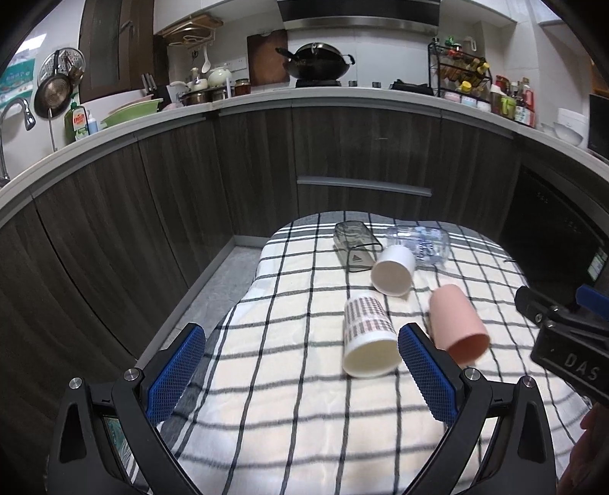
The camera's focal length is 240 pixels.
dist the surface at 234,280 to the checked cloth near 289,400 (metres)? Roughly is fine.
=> The distance is about 0.95 m.
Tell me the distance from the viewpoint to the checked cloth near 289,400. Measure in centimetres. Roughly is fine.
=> The depth is 23 cm.
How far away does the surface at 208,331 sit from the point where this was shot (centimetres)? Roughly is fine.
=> About 87 cm.
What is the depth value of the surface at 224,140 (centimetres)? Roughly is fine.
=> It's roughly 97 cm from the lens.
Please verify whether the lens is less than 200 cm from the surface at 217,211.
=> Yes.
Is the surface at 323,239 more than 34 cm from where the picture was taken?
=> Yes.
